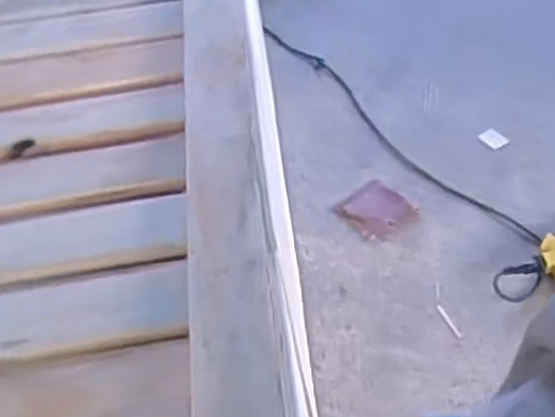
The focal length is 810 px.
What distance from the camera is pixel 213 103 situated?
2.459 feet

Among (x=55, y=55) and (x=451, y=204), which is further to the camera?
(x=451, y=204)

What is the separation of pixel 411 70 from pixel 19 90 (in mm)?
930

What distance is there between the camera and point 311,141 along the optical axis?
1.449 m

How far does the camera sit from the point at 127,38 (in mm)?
857

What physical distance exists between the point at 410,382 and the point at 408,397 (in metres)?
0.025

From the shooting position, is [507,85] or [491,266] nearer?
[491,266]

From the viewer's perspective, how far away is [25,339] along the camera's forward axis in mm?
616

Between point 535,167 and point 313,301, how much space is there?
1.482 feet

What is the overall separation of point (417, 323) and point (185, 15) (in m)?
0.603

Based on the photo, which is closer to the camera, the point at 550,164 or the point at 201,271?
the point at 201,271

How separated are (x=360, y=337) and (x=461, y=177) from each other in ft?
1.210

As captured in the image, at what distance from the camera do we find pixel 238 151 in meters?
0.697

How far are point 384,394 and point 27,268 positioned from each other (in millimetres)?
620

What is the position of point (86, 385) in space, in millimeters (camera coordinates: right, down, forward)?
(-130, 122, 574)

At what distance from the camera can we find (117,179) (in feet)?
2.368

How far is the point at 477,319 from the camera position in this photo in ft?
3.948

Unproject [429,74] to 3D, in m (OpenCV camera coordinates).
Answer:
(0.301, -0.266, 1.571)

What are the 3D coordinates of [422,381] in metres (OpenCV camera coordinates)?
(0.208, 0.249, 1.143)

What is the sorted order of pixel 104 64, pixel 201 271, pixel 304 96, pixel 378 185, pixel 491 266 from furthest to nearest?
pixel 304 96, pixel 378 185, pixel 491 266, pixel 104 64, pixel 201 271

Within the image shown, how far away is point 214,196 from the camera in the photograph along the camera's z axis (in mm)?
673

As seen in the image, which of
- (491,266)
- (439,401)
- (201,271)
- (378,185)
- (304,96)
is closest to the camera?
(201,271)

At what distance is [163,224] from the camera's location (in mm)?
672
